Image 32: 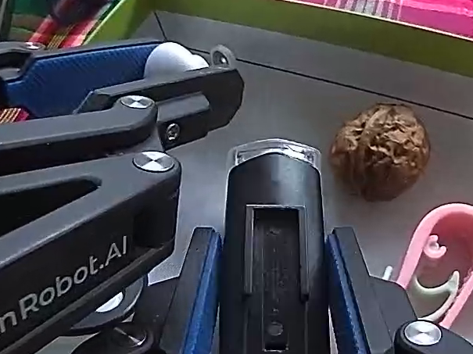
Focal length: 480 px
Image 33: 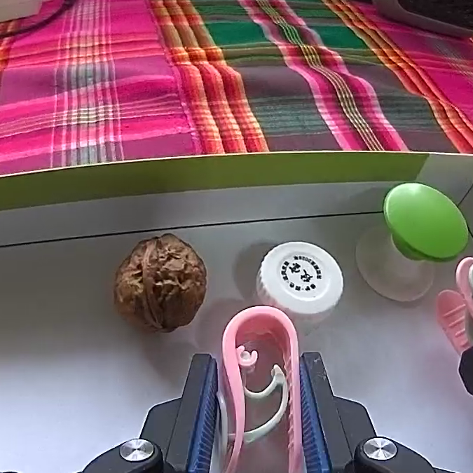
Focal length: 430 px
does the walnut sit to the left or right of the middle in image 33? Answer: left
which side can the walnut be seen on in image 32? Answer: right
